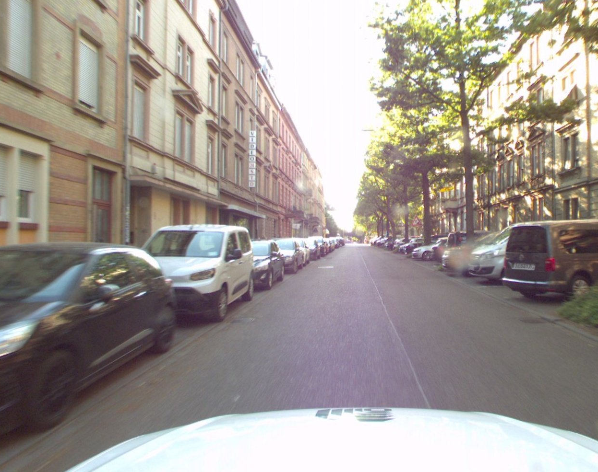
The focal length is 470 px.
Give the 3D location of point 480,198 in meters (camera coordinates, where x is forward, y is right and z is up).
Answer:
(42.28, 17.33, 3.47)

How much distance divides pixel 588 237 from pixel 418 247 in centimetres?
1928

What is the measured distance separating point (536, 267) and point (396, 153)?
788 inches

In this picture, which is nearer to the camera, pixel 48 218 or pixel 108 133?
pixel 48 218

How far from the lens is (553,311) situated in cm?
860

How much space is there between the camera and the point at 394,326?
25.1ft

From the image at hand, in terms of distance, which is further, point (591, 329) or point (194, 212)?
point (194, 212)

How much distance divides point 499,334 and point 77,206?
11.9m

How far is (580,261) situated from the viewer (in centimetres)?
979

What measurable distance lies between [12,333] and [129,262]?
221 cm

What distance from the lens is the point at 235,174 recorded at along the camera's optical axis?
31699mm

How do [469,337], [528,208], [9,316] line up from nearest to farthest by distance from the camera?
[9,316] < [469,337] < [528,208]

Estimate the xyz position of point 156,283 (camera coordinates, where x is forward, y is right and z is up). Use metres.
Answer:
(6.16, -1.77, -0.60)

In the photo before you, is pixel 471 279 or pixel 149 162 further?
pixel 149 162

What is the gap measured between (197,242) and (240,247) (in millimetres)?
2049

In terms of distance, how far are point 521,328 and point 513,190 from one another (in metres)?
29.5

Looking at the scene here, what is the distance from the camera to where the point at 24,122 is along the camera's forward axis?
1179 cm

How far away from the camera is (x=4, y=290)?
4499mm

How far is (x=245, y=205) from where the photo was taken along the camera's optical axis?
34054mm

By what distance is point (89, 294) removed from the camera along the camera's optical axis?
4471 millimetres

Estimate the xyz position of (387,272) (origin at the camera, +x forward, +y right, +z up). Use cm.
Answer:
(1901, 375, -152)

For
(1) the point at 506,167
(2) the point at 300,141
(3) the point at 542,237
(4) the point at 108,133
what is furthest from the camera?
(2) the point at 300,141

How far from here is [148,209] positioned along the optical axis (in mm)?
18915
